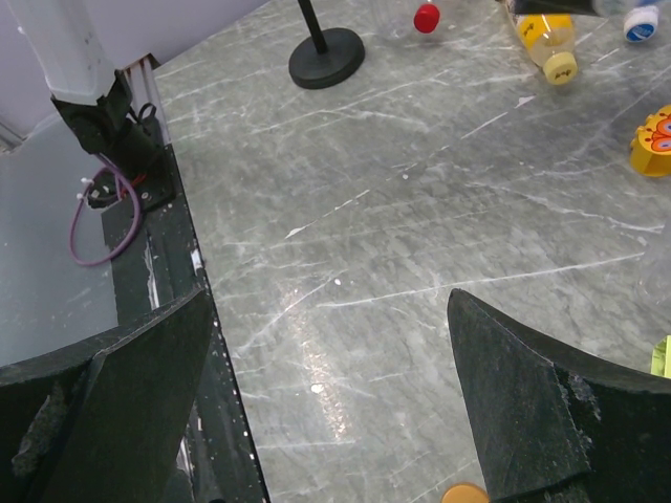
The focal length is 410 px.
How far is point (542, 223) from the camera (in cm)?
38.8
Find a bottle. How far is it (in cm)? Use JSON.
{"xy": [546, 36], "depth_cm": 44.2}
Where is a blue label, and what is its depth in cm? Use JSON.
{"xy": [642, 31], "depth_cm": 44.1}
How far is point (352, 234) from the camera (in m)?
0.447
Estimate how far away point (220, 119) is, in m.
0.617
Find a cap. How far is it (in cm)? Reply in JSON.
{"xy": [560, 68], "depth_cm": 42.9}
